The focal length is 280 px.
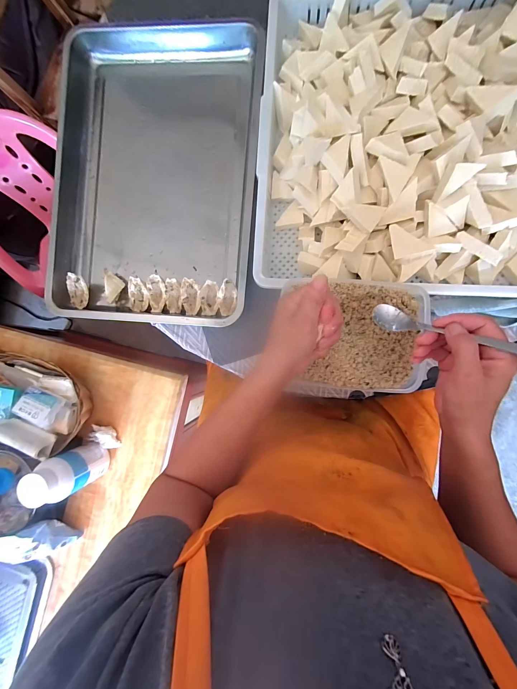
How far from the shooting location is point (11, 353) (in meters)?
0.59

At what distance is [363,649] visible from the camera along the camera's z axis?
0.17 meters

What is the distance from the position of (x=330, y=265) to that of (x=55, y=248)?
18.37 inches

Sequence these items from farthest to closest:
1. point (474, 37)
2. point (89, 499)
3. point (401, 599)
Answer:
1. point (89, 499)
2. point (474, 37)
3. point (401, 599)

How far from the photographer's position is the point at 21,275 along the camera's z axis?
0.98 metres

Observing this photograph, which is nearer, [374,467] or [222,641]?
[222,641]

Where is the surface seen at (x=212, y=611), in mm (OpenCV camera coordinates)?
(-28, 163, 170)

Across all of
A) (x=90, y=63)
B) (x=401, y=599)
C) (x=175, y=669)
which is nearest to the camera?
(x=175, y=669)

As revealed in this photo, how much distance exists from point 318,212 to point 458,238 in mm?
200

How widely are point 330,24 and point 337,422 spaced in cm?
61.4

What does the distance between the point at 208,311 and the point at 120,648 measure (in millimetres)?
389

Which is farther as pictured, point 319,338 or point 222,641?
point 319,338

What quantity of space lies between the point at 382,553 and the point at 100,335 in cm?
140.8

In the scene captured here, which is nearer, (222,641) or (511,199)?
(222,641)

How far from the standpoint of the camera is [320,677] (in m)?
0.15

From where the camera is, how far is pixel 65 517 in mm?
639

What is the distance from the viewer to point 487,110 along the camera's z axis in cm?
37.0

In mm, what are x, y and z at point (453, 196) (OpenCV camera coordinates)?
(262, -199, 375)

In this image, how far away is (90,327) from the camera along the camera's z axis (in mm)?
1304

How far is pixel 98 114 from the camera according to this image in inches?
20.61

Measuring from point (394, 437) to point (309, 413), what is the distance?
0.14m

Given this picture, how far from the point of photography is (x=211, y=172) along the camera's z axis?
0.50 metres

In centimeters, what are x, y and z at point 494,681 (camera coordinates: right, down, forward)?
(12.7, 18.2, 15.0)
